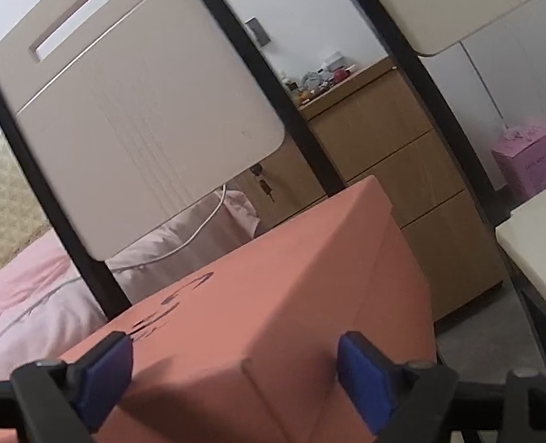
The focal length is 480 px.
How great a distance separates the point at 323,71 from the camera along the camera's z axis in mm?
1261

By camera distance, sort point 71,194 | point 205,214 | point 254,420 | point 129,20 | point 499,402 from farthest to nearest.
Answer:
point 205,214 → point 71,194 → point 129,20 → point 254,420 → point 499,402

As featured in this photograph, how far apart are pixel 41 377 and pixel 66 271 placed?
973 mm

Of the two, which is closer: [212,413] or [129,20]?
[212,413]

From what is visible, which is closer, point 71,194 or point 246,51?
point 246,51

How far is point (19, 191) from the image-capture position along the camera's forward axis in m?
1.34

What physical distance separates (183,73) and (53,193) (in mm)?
228

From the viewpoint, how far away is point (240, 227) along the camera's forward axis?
3.847 ft

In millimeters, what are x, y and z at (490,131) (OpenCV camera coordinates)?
(640, -264, 1299)

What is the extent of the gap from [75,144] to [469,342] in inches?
33.18

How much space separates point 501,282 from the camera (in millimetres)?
1019

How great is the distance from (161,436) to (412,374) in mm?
67

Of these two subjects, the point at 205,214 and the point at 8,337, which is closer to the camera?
the point at 8,337

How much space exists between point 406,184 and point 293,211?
9.16 inches

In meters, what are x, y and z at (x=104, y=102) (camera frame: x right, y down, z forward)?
(-0.196, -0.141, 0.529)

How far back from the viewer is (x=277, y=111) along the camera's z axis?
1.607ft

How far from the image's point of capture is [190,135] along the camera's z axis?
518 millimetres

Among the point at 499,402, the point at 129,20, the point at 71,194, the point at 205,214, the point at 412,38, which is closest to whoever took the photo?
the point at 499,402

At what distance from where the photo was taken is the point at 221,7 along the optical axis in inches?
18.86

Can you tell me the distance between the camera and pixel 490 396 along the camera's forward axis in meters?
0.08

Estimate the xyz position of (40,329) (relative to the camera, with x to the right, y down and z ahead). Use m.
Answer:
(-0.278, 0.130, 0.522)

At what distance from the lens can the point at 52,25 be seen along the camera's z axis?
527 mm

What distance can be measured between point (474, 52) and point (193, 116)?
1.03 meters
